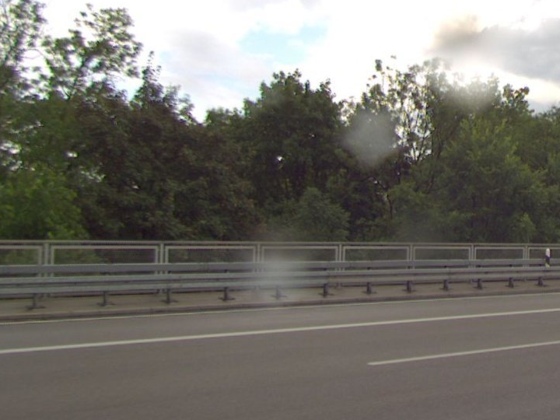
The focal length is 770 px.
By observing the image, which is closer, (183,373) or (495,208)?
(183,373)

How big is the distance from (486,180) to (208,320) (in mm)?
17824

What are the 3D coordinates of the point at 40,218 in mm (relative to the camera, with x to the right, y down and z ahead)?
(-6120, 267, 22384)

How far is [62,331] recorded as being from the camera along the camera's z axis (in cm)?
1329

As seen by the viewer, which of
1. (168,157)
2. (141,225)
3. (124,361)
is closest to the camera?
(124,361)

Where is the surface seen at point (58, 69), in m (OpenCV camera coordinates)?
(-8.98, -5.65, 35.78)

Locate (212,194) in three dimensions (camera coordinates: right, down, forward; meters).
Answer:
(-2.10, -0.50, 26.79)

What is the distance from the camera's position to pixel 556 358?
9185mm

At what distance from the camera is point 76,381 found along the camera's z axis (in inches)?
337

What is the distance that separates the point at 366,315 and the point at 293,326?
7.10 ft

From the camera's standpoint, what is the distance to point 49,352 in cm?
1080

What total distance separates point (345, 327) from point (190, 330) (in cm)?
251

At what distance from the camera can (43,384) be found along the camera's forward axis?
8.43 metres

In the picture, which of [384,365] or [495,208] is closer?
[384,365]

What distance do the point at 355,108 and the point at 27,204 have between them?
20.6 m

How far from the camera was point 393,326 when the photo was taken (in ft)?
43.2

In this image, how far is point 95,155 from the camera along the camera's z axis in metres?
29.9

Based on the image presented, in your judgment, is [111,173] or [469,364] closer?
[469,364]

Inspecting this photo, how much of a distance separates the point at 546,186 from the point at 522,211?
5336 millimetres

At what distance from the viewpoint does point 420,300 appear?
18.8 m

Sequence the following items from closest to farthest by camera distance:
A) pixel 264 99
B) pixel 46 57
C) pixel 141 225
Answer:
pixel 141 225 → pixel 46 57 → pixel 264 99

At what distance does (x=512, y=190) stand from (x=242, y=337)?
68.5 feet

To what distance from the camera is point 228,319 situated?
14871 mm
